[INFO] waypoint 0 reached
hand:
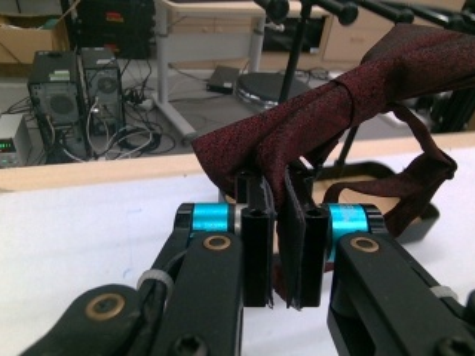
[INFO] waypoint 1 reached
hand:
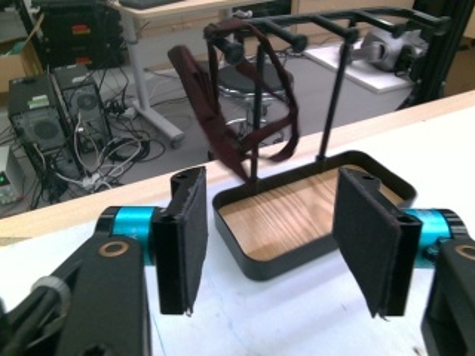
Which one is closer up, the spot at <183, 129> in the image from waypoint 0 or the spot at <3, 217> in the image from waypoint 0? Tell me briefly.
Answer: The spot at <3, 217> in the image from waypoint 0 is nearer.
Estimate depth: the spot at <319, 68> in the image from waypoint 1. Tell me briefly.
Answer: Around 2.64 metres.
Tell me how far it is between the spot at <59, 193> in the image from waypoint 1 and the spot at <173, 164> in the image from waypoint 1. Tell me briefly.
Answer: 0.50 metres or so.
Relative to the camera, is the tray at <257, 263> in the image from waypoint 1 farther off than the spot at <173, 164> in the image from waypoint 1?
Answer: Nope.
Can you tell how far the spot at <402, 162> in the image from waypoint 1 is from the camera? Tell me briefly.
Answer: Maybe 0.42 metres.
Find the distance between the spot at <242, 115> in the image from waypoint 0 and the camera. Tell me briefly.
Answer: Approximately 2.03 metres.
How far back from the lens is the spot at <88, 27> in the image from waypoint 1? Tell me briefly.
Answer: Its depth is about 2.39 metres.
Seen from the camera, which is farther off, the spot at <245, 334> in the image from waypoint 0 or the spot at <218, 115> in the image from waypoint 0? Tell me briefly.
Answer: That would be the spot at <218, 115> in the image from waypoint 0.
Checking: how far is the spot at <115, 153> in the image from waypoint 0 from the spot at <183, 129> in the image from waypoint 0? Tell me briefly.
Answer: Estimated: 0.37 metres.
